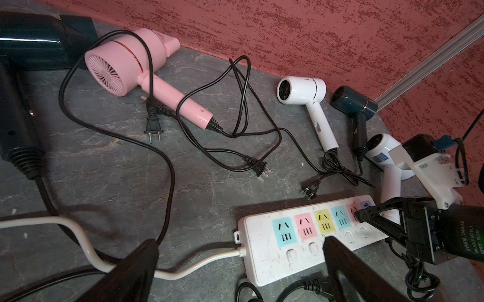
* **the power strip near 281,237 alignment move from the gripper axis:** Right 5.9 cm, down 12.7 cm.
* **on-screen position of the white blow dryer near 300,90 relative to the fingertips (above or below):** Above.
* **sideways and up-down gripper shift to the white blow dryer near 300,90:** Right 14.7 cm, up 2.1 cm.
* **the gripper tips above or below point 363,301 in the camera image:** Above.
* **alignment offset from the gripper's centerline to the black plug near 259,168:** Right 3.5 cm, down 7.9 cm.
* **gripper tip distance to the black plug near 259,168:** 21.7 cm.
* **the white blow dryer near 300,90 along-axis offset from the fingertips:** 37.1 cm.
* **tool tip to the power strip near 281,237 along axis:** 10.2 cm.
